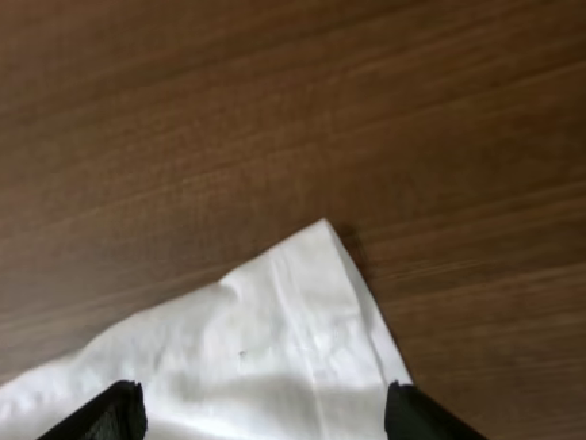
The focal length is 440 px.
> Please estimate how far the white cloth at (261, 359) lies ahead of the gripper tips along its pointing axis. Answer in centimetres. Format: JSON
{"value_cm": 6.3}
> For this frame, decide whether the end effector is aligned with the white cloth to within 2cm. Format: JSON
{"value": false}
